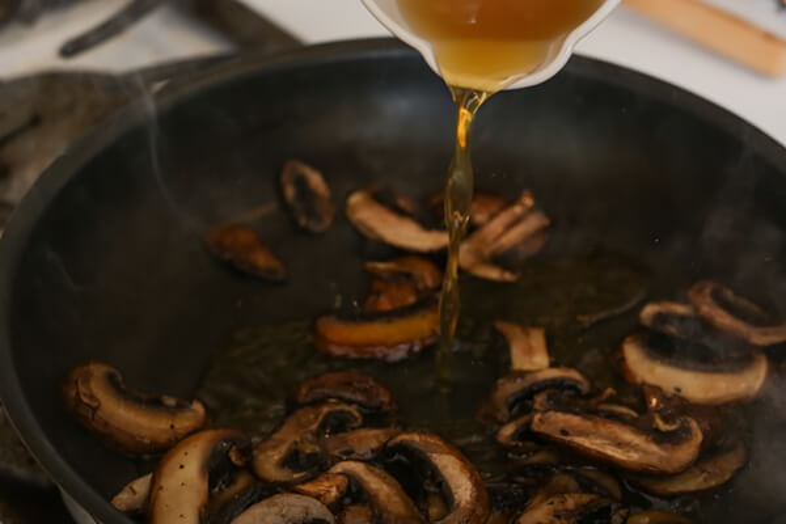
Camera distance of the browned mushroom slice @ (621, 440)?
Estimated at 36.6 cm.
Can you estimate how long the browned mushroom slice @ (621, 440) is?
Approximately 4.6 cm.
